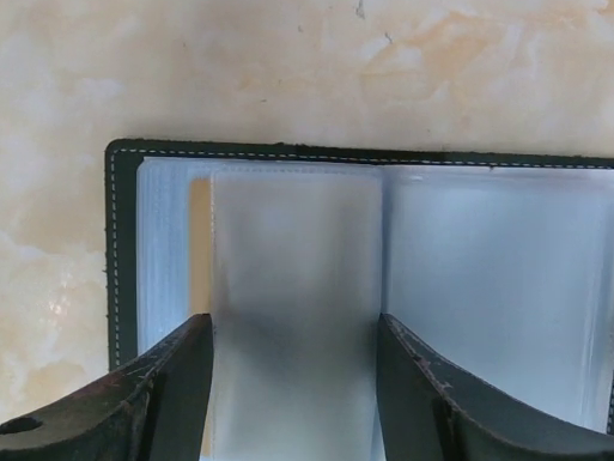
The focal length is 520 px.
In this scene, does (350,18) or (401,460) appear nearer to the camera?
(401,460)

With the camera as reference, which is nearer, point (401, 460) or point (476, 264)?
point (401, 460)

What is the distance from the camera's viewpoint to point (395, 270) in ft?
0.485

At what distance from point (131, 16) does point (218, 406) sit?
0.396 ft

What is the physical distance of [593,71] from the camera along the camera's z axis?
14.7 centimetres

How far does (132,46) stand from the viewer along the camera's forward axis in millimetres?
159

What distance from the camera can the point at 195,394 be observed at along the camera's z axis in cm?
11.9

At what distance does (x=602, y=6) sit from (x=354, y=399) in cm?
13.1

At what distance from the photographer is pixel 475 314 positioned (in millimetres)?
146

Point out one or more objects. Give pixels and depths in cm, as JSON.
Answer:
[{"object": "black card holder", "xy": [121, 262], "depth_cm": 16.0}]

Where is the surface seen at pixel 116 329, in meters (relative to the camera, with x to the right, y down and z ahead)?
(-0.060, 0.031, 0.162)

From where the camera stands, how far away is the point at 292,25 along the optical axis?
15.4 centimetres

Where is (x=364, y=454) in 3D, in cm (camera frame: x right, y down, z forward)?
(1.7, 6.7, 15.2)

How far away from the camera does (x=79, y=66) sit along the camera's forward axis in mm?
162

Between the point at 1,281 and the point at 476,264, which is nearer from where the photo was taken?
the point at 476,264

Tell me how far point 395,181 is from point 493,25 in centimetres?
5.3

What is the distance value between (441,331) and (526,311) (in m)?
0.024

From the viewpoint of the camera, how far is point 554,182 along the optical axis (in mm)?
142
